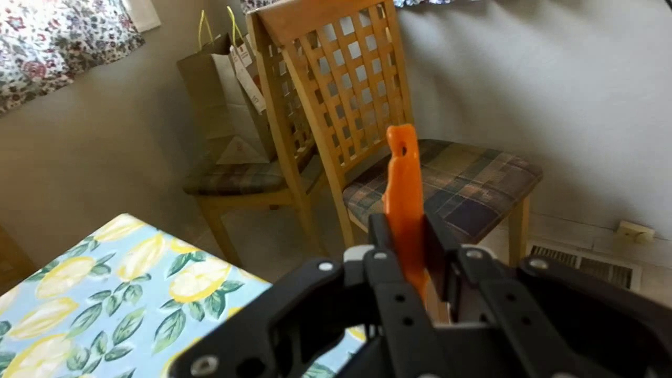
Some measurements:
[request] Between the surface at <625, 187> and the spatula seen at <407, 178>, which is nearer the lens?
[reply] Looks like the spatula seen at <407, 178>.
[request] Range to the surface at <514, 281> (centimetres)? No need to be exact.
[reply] Somewhere near 10cm.
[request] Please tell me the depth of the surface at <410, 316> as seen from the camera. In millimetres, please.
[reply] Somewhere near 90mm.
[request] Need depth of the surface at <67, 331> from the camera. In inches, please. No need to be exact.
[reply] Roughly 19in from the viewpoint.
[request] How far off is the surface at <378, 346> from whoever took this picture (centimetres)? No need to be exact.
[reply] Maybe 9cm.
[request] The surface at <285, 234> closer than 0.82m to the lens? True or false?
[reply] false
